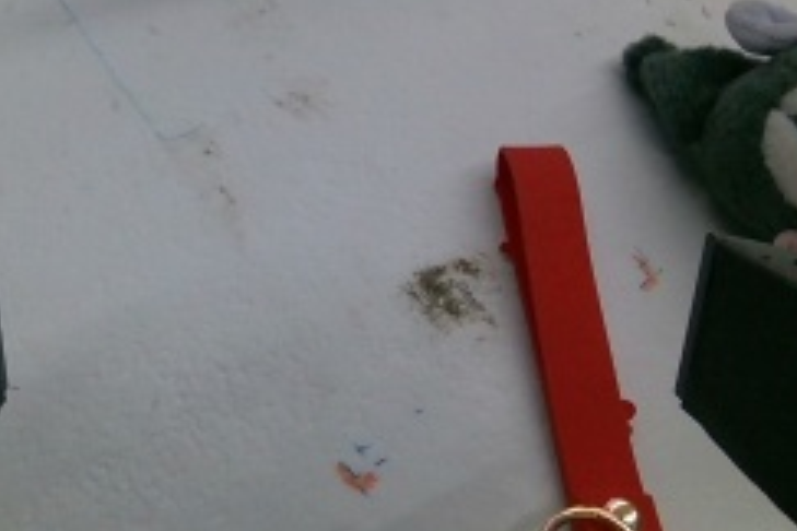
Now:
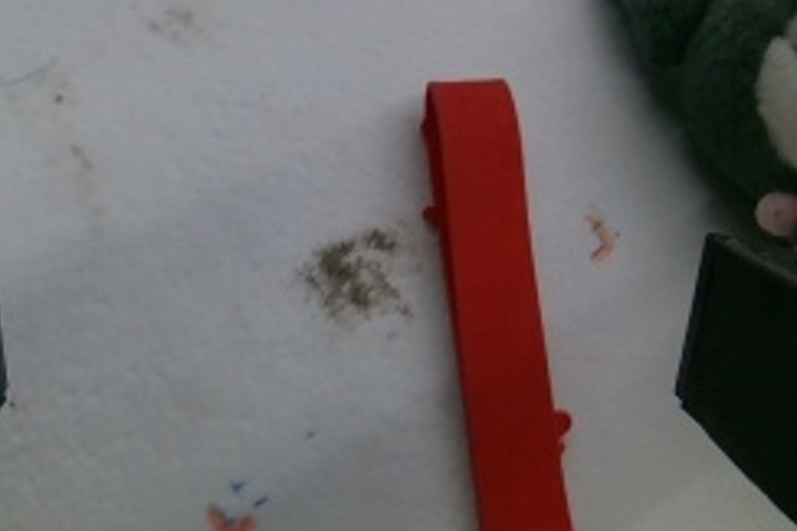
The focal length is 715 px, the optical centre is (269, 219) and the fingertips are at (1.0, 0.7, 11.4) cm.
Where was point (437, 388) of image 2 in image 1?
[521, 381]
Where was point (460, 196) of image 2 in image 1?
[532, 229]
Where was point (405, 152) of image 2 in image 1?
[482, 202]
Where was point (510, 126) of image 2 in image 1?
[569, 179]
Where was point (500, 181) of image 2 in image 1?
[563, 220]
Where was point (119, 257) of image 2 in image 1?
[259, 269]
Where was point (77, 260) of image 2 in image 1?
[225, 270]
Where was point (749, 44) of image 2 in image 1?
[753, 115]
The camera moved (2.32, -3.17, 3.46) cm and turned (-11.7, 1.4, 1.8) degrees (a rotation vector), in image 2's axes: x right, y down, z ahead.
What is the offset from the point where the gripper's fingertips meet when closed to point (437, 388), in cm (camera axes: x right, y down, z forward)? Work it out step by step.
In image 1: (521, 381)
Lens distortion: small
Corrected for the turn = (521, 381) rotated by (11.7, -1.4, -1.8) degrees = (498, 224)
Shift in y = 224 − 388 = -164 px
Pixels from centre = 224 − 219 = 5 px
Depth = (focal length × move down − pixels from centre × move ahead) / shift = (715 × (-3.17) − 5 × 3.46) / (-164) = (-2266.55 − 17.3) / (-164) = -2283.85 / (-164) = 13.9 cm
Right of the camera = (x − centre x) × depth / focal length = (437 − 269) × 13.9 / 715 = 3.3 cm
Down from the camera = (y − centre y) × depth / focal length = (388 − 219) × 13.9 / 715 = 3.3 cm
Offset = (right, down, depth) − fingertips = (3.3, 3.3, 13.9) − (1.0, 0.7, 11.4) = (2.3, 2.6, 2.5) cm
Between the fingers? no
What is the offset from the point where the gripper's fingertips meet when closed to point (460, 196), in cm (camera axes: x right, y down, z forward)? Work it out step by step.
In image 1: (532, 229)
Lens distortion: small
Corrected for the turn = (532, 229) rotated by (11.7, -1.4, -1.8) degrees = (515, 74)
Shift in y = 74 − 196 = -122 px
Pixels from centre = 74 − 219 = -145 px
Depth = (focal length × move down − pixels from centre × move ahead) / shift = (715 × (-3.17) − (-145) × 3.46) / (-122) = (-2266.55 − (-501.7)) / (-122) = -1764.85 / (-122) = 14.5 cm
Right of the camera = (x − centre x) × depth / focal length = (460 − 269) × 14.5 / 715 = 3.9 cm
Down from the camera = (y − centre y) × depth / focal length = (196 − 219) × 14.5 / 715 = -0.5 cm
Offset = (right, down, depth) − fingertips = (3.9, -0.5, 14.5) − (1.0, 0.7, 11.4) = (2.9, -1.2, 3.1) cm
Between the fingers? no
